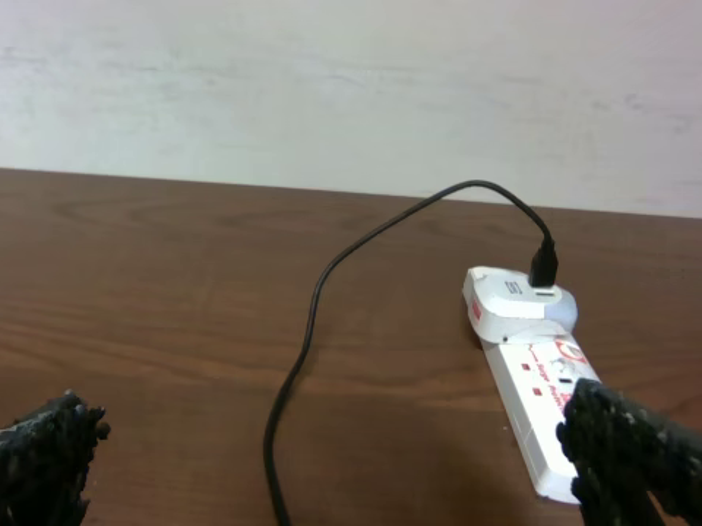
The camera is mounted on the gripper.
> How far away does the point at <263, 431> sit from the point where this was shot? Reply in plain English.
In this image, the depth of the point at <263, 431> is roughly 29.0 cm.
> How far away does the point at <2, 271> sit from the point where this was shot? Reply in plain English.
In this image, the depth of the point at <2, 271> is roughly 40.4 cm.
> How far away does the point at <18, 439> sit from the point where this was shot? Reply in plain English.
In this image, the depth of the point at <18, 439> is roughly 7.2 cm.
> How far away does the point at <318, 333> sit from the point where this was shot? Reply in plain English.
In this image, the depth of the point at <318, 333> is roughly 37.3 cm.
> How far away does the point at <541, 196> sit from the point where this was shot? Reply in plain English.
In this image, the depth of the point at <541, 196> is roughly 62.1 cm.
